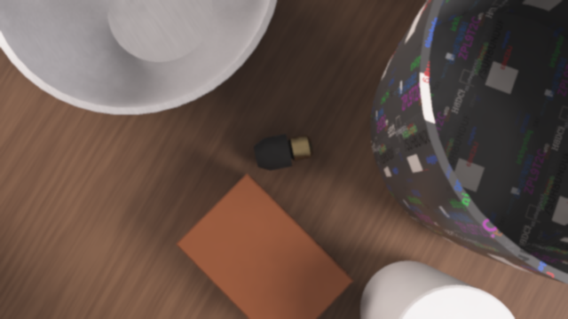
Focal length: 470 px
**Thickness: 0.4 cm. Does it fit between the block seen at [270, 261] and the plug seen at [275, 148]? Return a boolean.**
true

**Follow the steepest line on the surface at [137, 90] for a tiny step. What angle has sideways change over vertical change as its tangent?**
37 degrees

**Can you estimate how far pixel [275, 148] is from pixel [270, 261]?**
6.6 cm

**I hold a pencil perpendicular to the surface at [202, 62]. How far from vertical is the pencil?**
48 degrees

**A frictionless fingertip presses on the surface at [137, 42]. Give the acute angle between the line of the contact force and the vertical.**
0 degrees

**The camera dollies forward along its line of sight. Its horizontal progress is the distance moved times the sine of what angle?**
5 degrees

